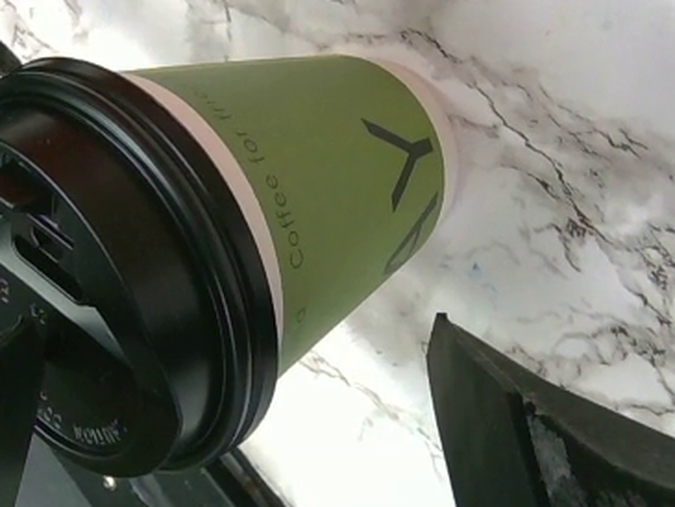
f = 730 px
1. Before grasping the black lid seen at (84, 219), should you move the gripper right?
no
